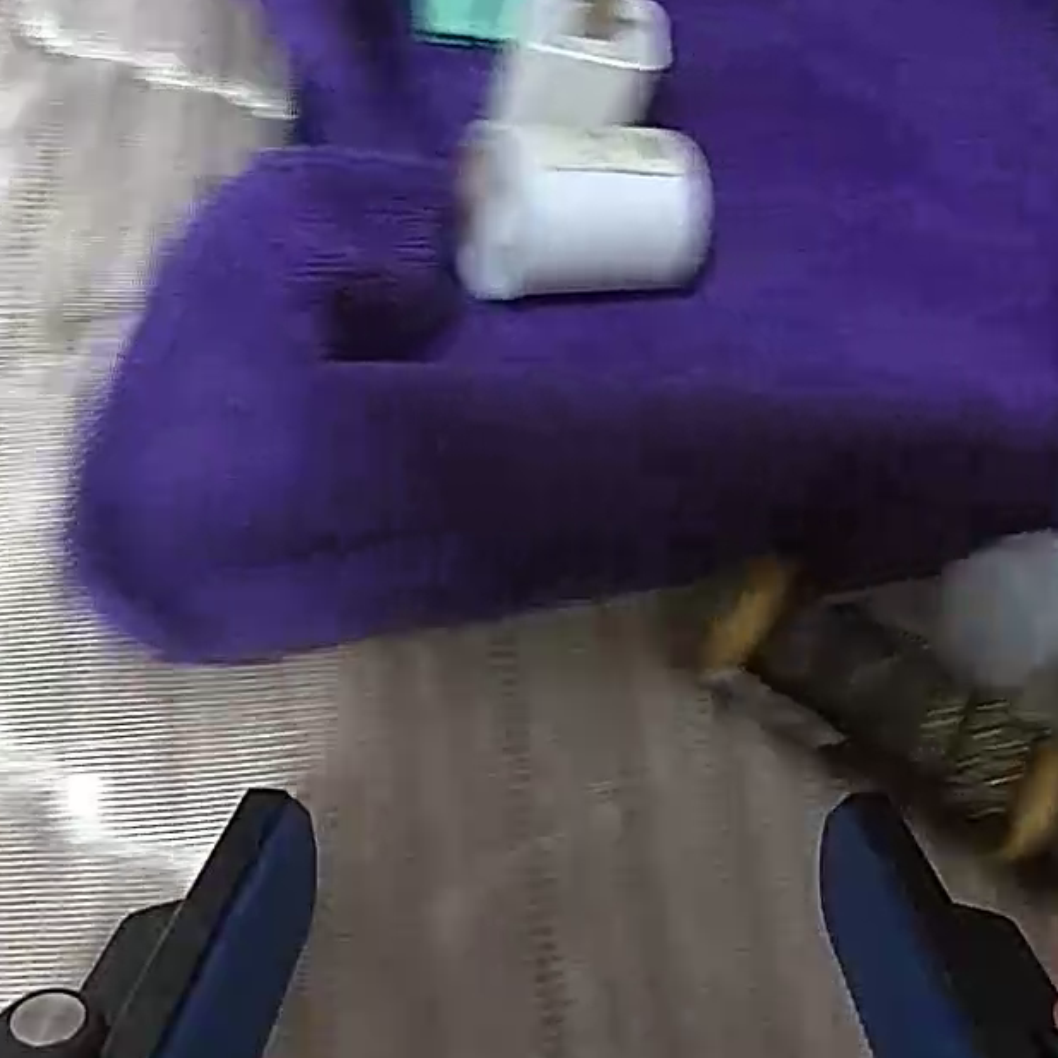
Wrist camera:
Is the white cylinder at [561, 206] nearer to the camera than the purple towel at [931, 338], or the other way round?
the white cylinder

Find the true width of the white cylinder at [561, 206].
27 mm

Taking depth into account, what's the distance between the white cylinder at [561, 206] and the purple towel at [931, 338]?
85 mm

